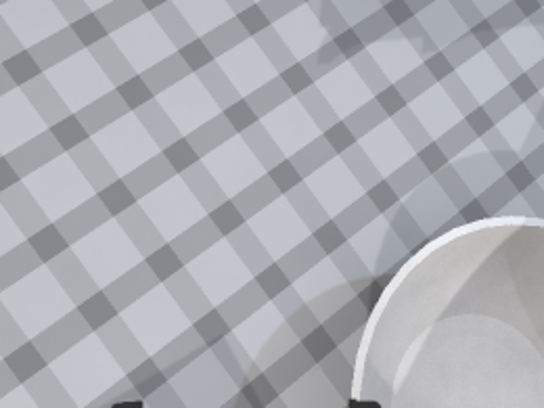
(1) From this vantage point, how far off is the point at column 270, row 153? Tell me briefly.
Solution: The camera sees the point at column 270, row 153 at a depth of 11.3 inches.
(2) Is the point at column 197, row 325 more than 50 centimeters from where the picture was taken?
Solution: no
